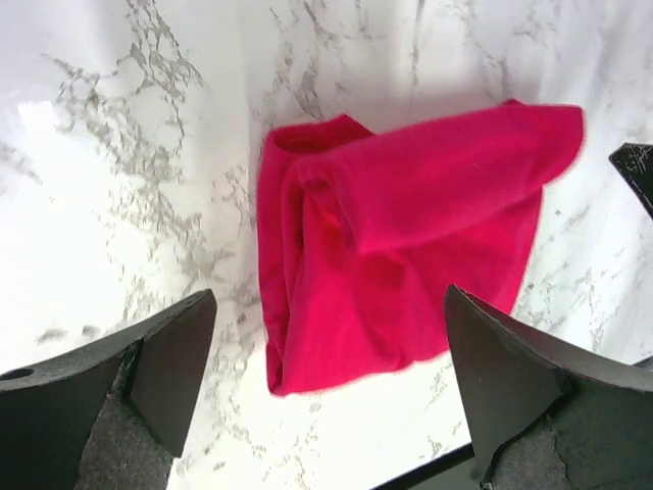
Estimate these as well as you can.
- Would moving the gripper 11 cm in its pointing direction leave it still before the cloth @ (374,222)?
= no
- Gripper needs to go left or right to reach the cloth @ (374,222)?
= right
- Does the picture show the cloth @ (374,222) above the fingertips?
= yes
